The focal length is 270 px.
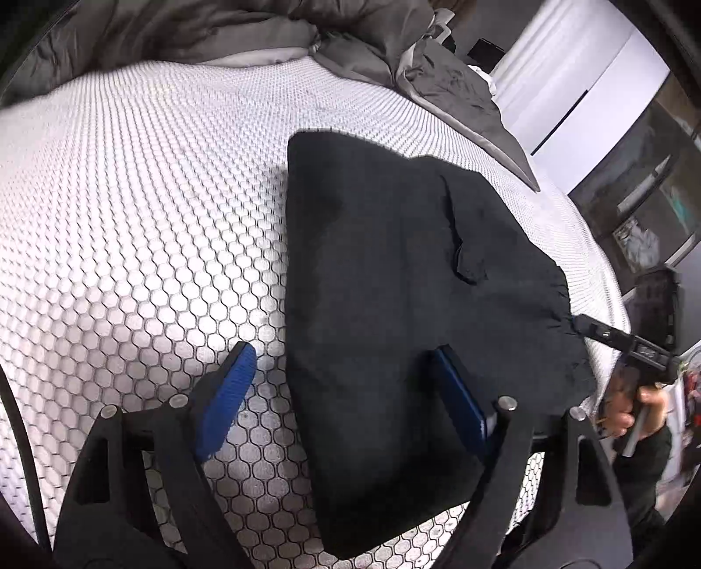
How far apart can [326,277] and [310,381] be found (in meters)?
0.051

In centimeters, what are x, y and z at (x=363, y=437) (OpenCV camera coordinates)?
(0.9, 6.8, 10.7)

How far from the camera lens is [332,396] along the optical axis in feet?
0.365

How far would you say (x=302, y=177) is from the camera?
0.536 ft

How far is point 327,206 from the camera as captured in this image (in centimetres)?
15.3

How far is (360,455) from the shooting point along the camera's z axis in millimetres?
103

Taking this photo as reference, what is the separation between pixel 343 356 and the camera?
0.121 meters

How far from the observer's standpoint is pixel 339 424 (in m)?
0.107

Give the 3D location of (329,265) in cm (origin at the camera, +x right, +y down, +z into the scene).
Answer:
(-0.7, -1.0, 13.8)

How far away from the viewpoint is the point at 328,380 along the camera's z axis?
0.374 feet

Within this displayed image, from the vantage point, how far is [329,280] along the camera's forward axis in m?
0.135

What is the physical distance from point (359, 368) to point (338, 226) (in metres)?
0.077

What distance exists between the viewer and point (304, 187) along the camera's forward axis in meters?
0.161

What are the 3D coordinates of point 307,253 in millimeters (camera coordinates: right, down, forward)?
(-19, -16, 142)
